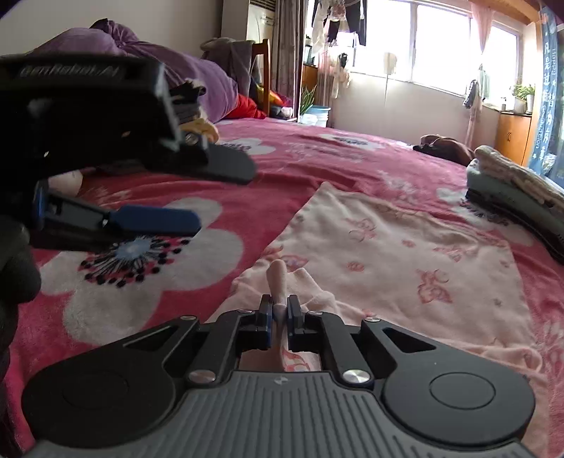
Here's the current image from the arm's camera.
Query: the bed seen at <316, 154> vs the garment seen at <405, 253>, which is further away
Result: The bed sits farther back.
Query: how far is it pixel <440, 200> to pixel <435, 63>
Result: Close to 320.8 cm.
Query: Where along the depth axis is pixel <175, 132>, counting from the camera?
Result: About 7.8 cm.
